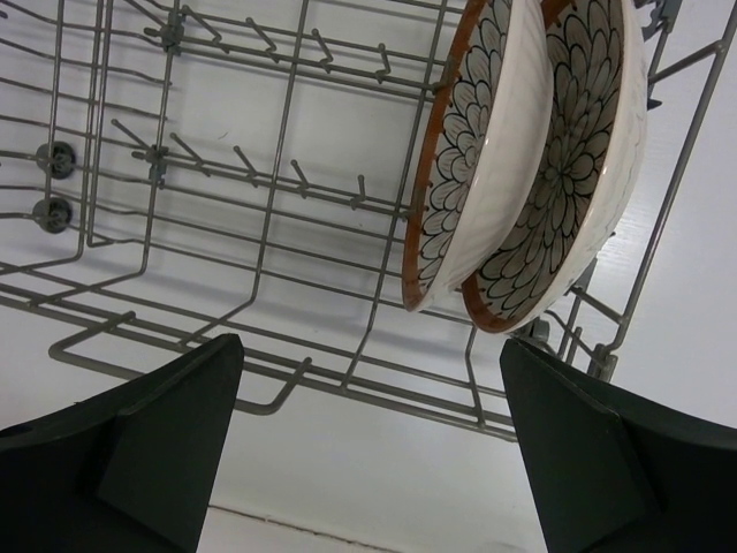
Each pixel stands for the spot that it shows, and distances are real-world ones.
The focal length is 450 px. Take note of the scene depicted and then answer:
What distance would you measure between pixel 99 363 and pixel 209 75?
0.278m

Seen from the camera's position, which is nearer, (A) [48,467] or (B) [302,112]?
(A) [48,467]

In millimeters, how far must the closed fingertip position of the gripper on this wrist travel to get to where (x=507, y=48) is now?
127

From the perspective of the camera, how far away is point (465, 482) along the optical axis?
0.449 metres

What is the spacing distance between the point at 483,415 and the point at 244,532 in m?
0.346

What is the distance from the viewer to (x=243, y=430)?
0.468 metres

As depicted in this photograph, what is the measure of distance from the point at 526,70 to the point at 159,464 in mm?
188

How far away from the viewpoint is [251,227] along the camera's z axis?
0.422 m

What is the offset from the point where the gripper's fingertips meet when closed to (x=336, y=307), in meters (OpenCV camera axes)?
(-0.035, 0.002, 0.281)

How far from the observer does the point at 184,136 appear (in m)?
0.412

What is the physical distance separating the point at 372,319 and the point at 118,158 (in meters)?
0.282

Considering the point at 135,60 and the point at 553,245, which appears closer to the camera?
the point at 553,245

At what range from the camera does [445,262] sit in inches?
8.13

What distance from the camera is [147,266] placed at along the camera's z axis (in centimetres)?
44.5

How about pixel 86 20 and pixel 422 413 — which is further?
pixel 86 20

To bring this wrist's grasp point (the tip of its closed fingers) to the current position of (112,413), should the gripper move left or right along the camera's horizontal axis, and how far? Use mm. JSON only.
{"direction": "left", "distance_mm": 46}

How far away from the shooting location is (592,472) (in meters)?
0.087

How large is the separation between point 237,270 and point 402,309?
162mm

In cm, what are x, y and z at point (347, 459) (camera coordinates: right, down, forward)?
(-3.0, 18.0, 46.0)

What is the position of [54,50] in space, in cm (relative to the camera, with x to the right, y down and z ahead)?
(-30.4, -21.9, 42.2)

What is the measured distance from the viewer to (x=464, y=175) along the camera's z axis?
0.335 meters

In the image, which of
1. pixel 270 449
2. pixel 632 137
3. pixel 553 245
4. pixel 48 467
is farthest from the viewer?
pixel 270 449

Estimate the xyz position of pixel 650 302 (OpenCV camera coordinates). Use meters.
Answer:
(0.242, 0.018, 0.397)

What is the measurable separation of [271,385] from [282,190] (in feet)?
0.635

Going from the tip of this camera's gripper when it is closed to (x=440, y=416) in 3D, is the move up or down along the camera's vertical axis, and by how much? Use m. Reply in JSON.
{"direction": "down", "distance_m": 0.061}

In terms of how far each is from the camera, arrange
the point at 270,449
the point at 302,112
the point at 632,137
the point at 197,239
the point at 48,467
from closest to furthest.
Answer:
the point at 48,467
the point at 632,137
the point at 302,112
the point at 197,239
the point at 270,449

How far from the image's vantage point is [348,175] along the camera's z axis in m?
0.404
